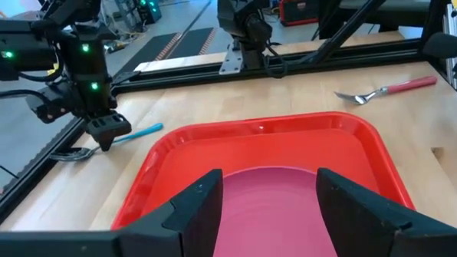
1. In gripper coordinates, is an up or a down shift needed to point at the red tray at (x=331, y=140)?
Down.
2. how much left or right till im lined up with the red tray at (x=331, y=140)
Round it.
Right by 12cm.
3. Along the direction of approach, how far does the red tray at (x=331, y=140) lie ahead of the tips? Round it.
~26cm.
